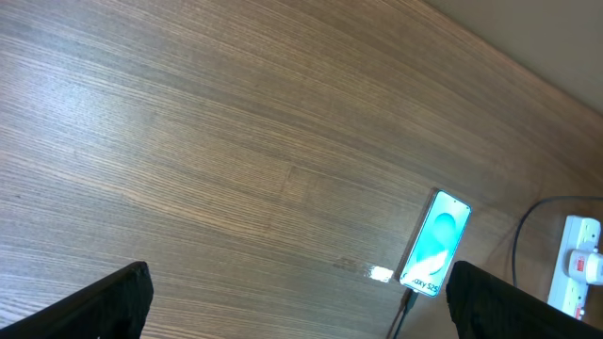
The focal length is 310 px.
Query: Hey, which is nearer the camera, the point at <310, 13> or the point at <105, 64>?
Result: point at <105, 64>
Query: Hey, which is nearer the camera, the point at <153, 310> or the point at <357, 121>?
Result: point at <153, 310>
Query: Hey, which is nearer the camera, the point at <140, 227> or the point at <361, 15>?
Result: point at <140, 227>
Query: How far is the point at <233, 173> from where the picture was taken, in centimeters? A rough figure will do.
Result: 36
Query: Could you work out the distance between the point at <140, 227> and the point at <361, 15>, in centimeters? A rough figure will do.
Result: 38
